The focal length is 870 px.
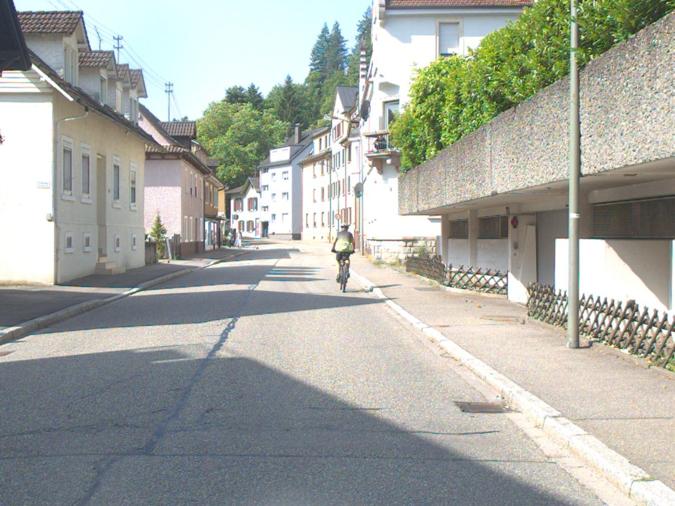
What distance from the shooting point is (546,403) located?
25.0ft

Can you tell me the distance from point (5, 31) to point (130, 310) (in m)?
7.32

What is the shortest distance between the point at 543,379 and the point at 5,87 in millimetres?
20077

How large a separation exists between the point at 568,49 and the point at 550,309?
13.2 ft

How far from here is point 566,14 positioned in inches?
457

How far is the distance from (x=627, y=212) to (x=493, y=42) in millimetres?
3709

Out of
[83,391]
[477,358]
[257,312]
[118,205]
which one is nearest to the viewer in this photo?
[83,391]

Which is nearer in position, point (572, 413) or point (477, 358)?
point (572, 413)

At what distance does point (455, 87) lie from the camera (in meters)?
20.6

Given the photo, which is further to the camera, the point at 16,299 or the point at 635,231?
the point at 16,299

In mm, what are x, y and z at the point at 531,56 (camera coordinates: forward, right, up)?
(13314, 2949, 2842)

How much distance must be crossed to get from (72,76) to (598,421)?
23287 mm

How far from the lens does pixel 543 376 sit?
900cm

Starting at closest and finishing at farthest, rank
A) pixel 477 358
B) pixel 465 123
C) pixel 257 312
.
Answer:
pixel 477 358, pixel 257 312, pixel 465 123

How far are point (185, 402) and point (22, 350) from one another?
554cm

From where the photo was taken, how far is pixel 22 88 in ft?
79.7

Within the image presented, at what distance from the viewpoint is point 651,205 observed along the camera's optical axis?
13591mm

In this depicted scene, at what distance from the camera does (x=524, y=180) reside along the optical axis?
1404 centimetres

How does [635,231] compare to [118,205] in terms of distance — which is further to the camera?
[118,205]

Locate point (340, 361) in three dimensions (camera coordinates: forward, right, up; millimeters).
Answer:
(10597, 36, -1247)

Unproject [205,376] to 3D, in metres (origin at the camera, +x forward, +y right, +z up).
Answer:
(9.05, -1.37, -1.23)

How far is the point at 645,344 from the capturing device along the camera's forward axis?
9.91 meters

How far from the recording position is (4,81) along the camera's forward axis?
79.6ft
